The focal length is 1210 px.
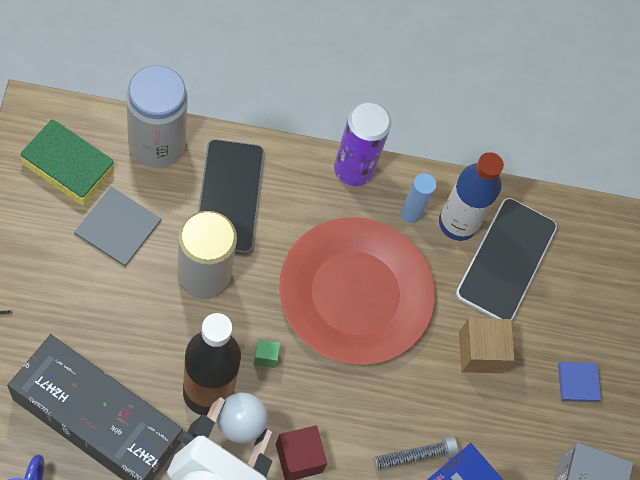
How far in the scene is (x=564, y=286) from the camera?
1544 millimetres

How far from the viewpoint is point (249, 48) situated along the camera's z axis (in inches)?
106.82

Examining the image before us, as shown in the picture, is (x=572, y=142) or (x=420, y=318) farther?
(x=572, y=142)

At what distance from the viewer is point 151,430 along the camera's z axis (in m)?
1.343

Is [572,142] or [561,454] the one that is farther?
[572,142]

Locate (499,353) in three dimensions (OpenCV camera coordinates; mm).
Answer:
(213, 135, 1441)

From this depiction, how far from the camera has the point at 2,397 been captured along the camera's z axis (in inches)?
55.11

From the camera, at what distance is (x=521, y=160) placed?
268.5 centimetres

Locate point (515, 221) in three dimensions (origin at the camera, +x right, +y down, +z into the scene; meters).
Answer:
(0.252, -0.024, 1.562)

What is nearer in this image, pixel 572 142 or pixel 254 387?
pixel 254 387

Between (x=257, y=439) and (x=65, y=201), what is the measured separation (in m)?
0.418

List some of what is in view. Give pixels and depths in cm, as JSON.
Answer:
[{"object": "block", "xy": [266, 353], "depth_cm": 142.8}, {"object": "plate", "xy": [356, 290], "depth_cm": 150.2}]

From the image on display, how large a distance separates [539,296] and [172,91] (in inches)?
20.65

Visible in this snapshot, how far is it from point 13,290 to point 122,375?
169 mm

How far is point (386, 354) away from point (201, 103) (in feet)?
4.275

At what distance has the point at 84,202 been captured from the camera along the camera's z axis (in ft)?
4.917

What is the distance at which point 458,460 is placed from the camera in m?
1.232

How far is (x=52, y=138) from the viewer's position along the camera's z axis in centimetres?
150.5
